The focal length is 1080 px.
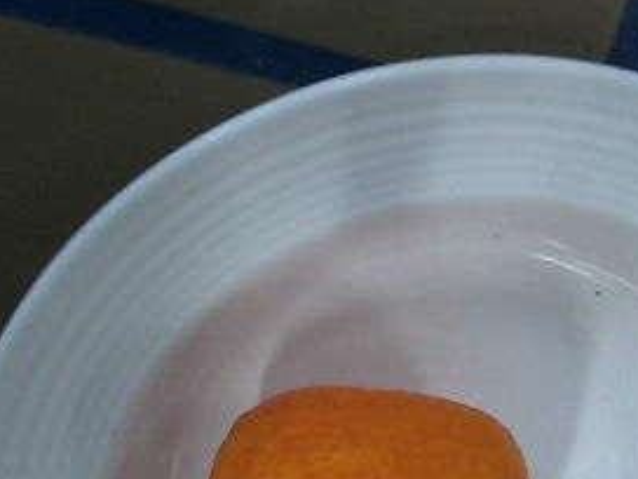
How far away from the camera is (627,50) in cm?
27.0

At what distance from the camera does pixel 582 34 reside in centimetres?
26.8

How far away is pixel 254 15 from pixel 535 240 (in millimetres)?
87

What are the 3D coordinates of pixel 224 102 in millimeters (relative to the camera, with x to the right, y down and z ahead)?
(-23, -33, 265)

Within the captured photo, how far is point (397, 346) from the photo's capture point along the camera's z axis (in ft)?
0.913

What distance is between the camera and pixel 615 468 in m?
0.298

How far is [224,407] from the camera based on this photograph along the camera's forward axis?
0.271m

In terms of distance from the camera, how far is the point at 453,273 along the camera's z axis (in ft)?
0.870

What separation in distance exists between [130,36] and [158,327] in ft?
0.227

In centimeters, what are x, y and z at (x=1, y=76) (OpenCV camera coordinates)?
(-7.4, -3.8, 25.9)

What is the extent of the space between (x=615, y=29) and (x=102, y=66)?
0.127 m

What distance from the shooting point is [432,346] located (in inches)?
11.02

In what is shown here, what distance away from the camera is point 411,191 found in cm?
24.6

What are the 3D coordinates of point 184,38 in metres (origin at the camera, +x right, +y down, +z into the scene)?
(-0.032, -0.048, 0.259)

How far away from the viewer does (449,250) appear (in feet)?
0.853
